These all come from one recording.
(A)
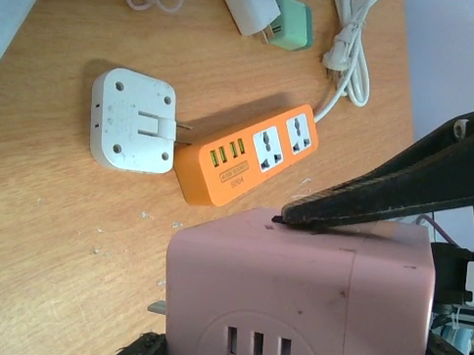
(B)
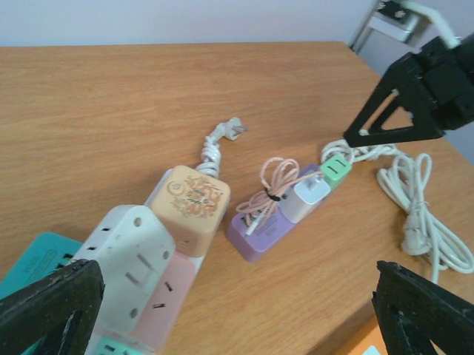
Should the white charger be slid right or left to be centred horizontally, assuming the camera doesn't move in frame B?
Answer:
left
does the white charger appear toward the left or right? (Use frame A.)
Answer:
left
